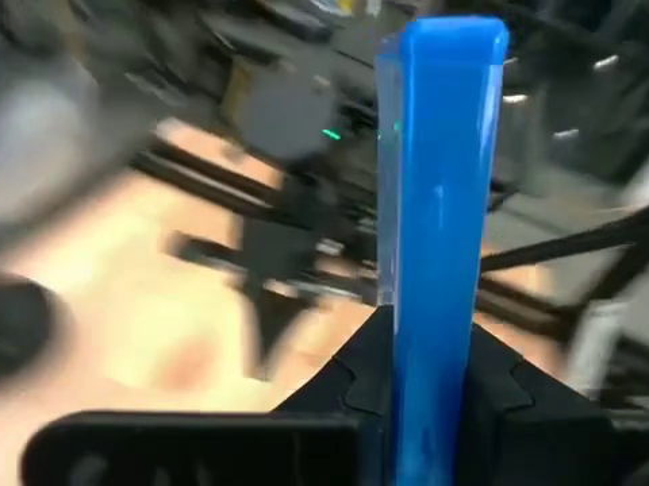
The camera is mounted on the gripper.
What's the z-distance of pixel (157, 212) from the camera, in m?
0.687 m.
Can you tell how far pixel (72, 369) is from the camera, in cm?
47.5 cm.
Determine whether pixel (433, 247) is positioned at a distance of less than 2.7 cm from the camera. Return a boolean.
False
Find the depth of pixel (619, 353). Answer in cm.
65.2 cm.
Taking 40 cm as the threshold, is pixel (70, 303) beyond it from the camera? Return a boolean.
True
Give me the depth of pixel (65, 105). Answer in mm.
292 mm.
